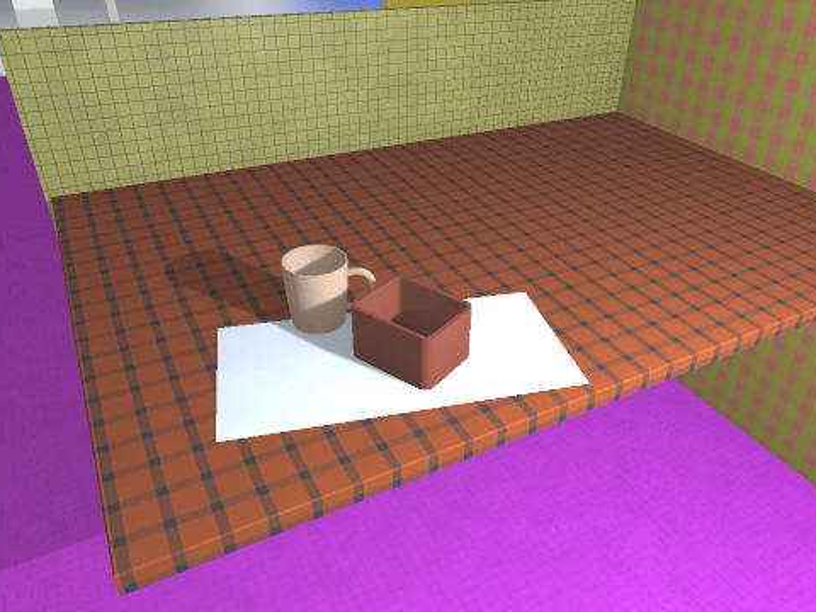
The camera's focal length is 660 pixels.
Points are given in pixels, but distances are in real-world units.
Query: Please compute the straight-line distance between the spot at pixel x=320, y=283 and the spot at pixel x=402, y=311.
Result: about 121 millimeters
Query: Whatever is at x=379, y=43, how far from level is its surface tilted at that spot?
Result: about 90 deg
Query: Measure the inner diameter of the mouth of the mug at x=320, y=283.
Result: about 81 millimeters
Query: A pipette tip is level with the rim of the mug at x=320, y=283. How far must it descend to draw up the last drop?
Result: about 87 millimeters
